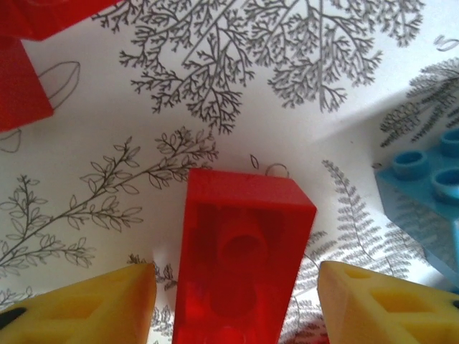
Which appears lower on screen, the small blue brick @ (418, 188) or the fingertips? the fingertips
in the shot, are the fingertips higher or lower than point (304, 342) higher
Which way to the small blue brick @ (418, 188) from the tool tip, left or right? right
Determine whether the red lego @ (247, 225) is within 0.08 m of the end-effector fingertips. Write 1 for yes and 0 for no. 1
